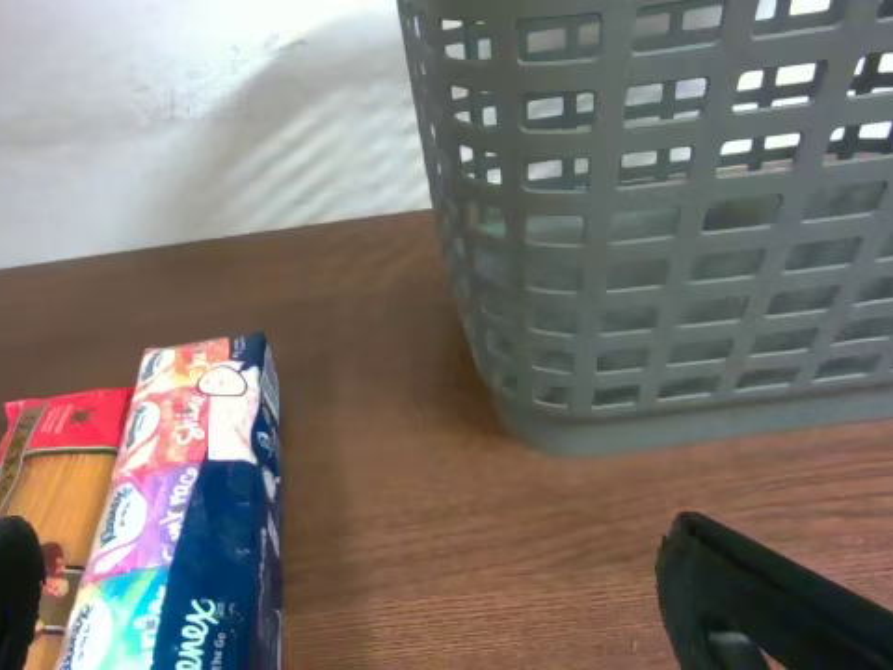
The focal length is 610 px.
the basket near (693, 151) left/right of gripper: right
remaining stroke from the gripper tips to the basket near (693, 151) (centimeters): 14.0
